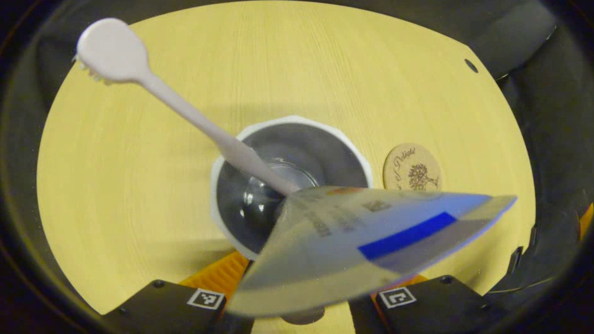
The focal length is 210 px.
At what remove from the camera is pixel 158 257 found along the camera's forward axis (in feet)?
0.457

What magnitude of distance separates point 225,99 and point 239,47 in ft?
0.320

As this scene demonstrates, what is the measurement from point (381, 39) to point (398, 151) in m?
0.231

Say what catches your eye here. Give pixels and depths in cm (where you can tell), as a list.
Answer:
- toothpaste (361, 236)
- pale wood-grain bench (298, 59): 21.6 cm
- toothbrush (171, 97)
- cup (290, 180)
- round wooden coaster (412, 168): 19.6 cm

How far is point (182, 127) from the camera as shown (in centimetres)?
17.6

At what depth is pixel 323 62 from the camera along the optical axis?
0.720 ft

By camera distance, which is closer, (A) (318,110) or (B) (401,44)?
(A) (318,110)

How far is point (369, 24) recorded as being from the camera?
10.49 inches

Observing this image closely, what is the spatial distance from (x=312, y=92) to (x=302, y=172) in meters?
0.104

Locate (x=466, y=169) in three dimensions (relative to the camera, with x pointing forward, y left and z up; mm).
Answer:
(208, -234, -10)

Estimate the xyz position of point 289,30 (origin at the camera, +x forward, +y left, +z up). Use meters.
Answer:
(0.233, 0.011, 0.225)

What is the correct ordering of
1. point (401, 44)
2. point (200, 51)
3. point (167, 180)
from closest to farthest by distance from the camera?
point (167, 180), point (200, 51), point (401, 44)

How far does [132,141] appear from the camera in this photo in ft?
0.538

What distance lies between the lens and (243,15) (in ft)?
0.771

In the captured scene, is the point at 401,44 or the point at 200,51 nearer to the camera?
the point at 200,51

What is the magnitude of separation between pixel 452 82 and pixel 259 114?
34.6cm

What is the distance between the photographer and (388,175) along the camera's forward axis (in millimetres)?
190

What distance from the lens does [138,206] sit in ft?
0.489
